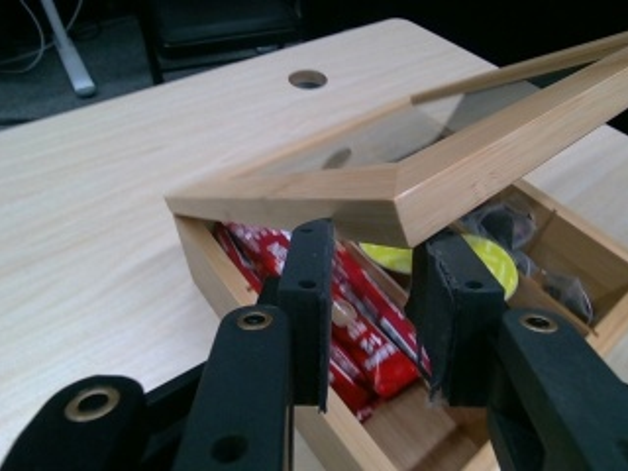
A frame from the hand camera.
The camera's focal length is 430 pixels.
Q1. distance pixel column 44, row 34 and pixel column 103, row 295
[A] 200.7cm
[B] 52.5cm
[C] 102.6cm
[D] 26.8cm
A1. A

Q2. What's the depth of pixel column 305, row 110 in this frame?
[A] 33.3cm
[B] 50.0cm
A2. B

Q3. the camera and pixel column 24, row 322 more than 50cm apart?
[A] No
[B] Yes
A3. A

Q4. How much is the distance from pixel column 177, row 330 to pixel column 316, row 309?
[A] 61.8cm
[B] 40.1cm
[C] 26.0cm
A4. C

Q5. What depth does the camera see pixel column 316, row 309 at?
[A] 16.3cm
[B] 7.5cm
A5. B

